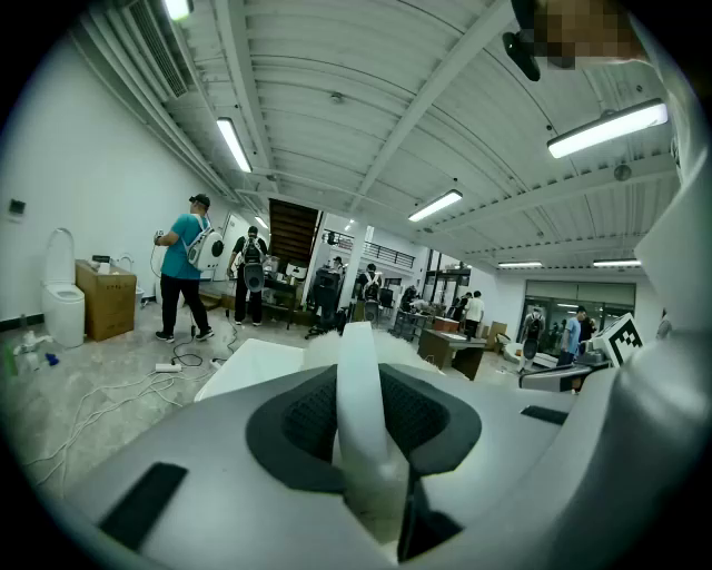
Of the point at [371, 165] and the point at [478, 160], the more distant from the viewpoint is the point at [371, 165].
Of the point at [411, 134] and the point at [403, 233], the one nearer the lens is the point at [411, 134].
Looking at the point at [350, 166] and the point at [293, 222], the camera sits closer to the point at [350, 166].
The point at [279, 212] is at a depth of 3.88 m.
